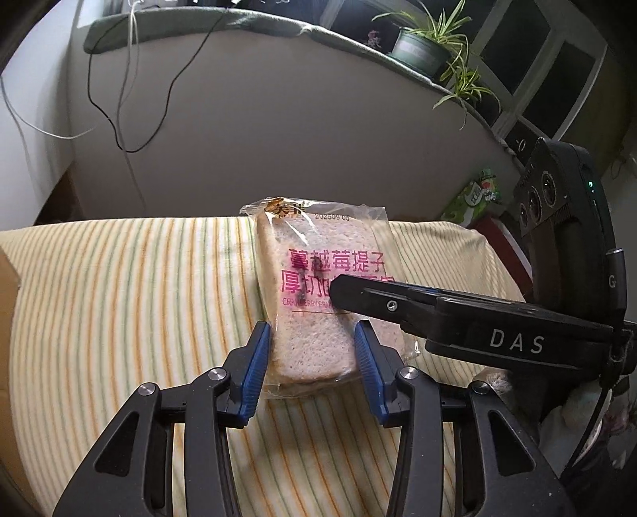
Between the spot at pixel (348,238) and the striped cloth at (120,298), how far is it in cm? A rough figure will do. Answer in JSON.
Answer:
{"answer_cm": 16}
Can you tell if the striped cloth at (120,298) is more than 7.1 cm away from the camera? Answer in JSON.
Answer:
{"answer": true}
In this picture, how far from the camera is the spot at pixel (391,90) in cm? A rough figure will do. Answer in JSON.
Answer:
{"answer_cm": 42}
